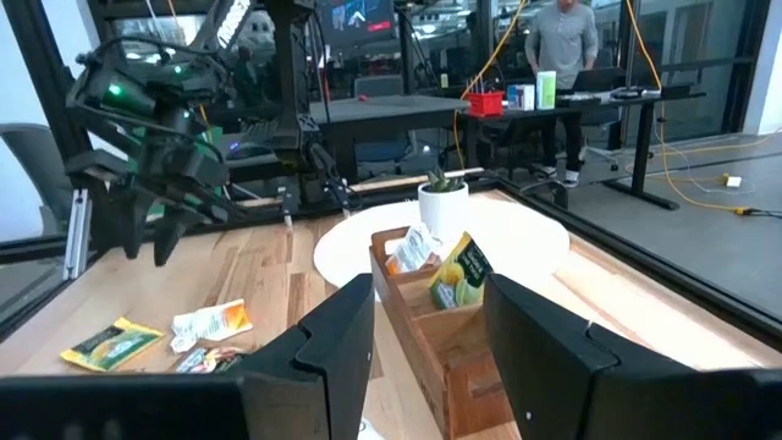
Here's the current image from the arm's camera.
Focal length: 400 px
[request] How far forward must the end effector still travel before its fingertips come level with the brown box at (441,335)? In centimetres, please. Answer in a sentence.
[reply] Along the gripper's pointing direction, the brown box lies ahead of the fingertips by 19.1 cm.
[request] Which way is the brown box from the gripper, left or right? Answer in a sentence.
[reply] Relative to my fingers, the brown box is on my right.
[request] vertical distance from gripper axis to the brown box (gripper frame)? In centimetres, please. Answer in a sentence.
[reply] In end-effector coordinates, the vertical delta from the gripper's pointing axis to the brown box is 15.8 cm down.
